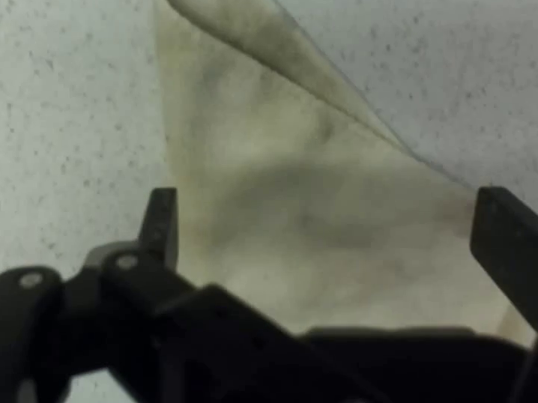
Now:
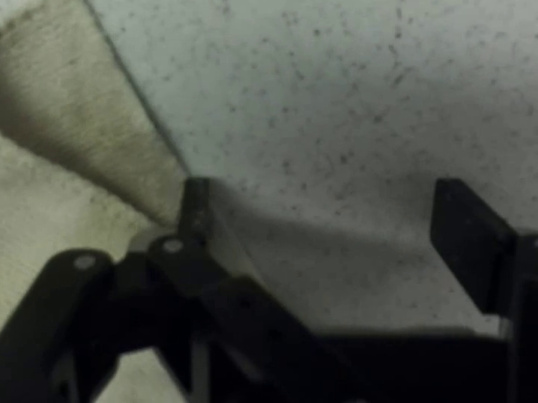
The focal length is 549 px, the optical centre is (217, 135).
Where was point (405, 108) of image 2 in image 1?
out of view
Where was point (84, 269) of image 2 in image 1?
on the gripper
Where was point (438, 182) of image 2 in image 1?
moved
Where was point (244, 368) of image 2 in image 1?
on the gripper
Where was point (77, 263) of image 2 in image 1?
on the gripper
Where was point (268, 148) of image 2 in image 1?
[358, 19]
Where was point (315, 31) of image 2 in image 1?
out of view
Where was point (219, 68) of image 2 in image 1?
out of view
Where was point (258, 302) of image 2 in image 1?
on the gripper
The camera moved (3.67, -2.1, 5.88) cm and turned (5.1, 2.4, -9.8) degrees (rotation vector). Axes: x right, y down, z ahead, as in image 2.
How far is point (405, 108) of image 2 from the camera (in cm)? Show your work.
Match in image 1: out of view, so can't triangulate
Depth by eye ~ 16.1 cm
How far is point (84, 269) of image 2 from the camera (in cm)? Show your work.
Match in image 1: it moves with the camera, so can't triangulate
Depth by eye ~ 11.1 cm
